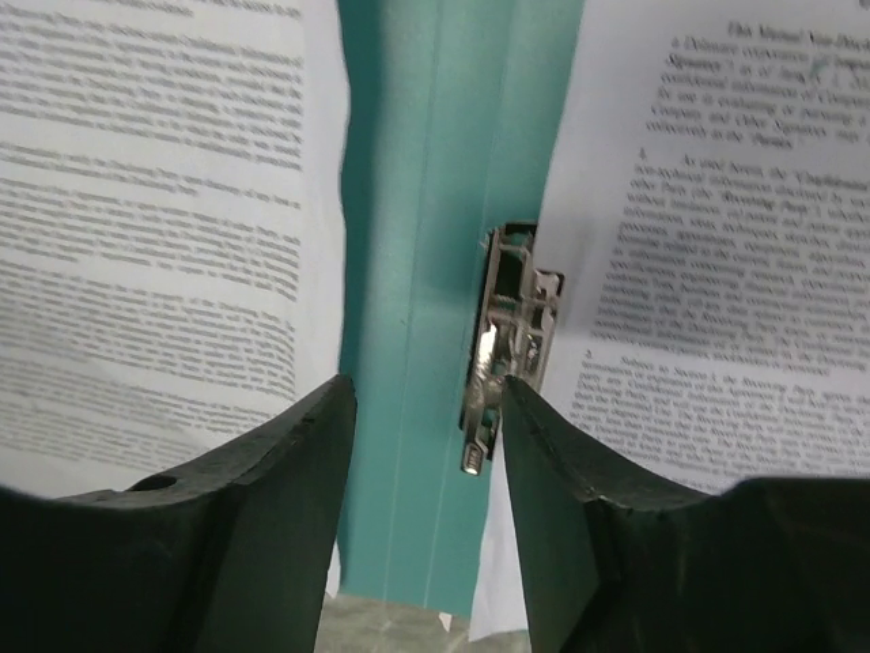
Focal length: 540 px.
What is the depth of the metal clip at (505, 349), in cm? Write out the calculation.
Physical span: about 2.6 cm
Edge pixels: (475, 345), (547, 356)
Span in the image = sqrt((547 - 475)^2 + (356 - 345)^2) = 73 px
Depth = focal length * physical span / span in the image = 540 * 2.6 / 73 = 19.2 cm
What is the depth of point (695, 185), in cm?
15.8
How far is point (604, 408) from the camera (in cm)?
19.6
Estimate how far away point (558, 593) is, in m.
0.074
